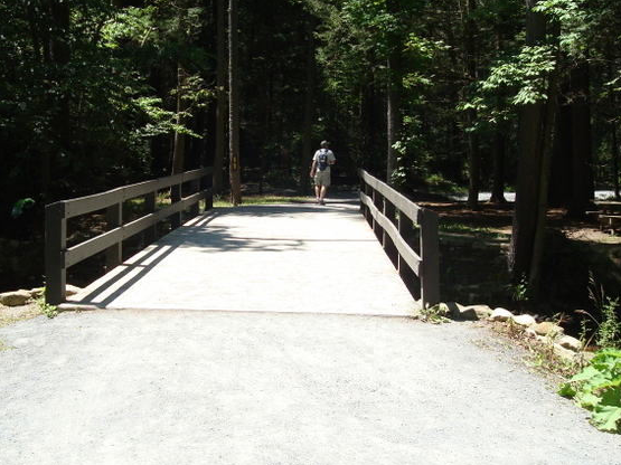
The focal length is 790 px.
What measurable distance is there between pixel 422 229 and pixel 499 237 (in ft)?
41.8

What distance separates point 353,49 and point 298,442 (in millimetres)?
24632

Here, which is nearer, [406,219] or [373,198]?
[406,219]

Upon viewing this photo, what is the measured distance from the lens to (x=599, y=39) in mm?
18286

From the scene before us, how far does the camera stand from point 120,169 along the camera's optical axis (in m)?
21.8

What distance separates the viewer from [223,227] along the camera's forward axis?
1592 cm

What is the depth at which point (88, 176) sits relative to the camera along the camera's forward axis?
20107mm

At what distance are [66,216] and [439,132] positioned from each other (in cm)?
3790

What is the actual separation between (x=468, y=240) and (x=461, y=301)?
188 centimetres

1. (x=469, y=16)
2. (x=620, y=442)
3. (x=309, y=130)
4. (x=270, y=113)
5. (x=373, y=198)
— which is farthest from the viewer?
(x=270, y=113)

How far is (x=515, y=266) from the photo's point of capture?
56.0 feet

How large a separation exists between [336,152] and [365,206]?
24.2 m

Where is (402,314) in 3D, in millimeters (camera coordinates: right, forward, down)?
(955, 8215, 858)

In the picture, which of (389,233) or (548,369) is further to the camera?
(389,233)

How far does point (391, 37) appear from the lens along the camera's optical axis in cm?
1904

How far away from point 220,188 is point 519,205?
1260 cm

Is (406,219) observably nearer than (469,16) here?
Yes

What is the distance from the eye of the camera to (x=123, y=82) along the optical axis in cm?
1774

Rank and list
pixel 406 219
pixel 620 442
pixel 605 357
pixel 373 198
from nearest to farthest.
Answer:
pixel 620 442
pixel 605 357
pixel 406 219
pixel 373 198

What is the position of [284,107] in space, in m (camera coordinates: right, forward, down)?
(-1.27, 38.84, -6.14)

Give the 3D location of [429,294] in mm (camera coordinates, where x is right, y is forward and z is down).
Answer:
(1248, 8323, 655)

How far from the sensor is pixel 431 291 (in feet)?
27.3

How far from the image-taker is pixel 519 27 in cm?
2413
